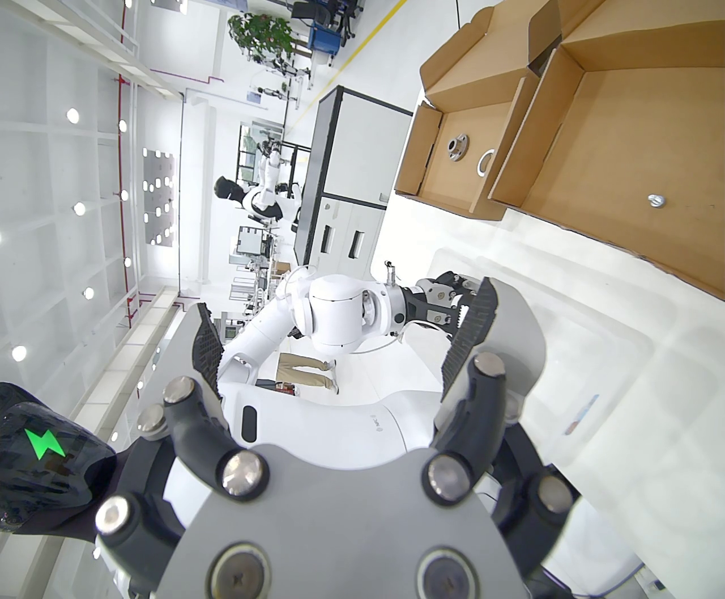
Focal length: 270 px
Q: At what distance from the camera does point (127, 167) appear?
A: Approximately 183.2 in.
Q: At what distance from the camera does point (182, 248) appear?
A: Approximately 216.5 in.
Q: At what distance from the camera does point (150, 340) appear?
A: Approximately 199.9 in.
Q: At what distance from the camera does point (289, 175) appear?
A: Approximately 96.4 in.
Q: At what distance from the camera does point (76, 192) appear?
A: Approximately 147.4 in.
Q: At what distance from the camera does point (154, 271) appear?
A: Approximately 220.9 in.
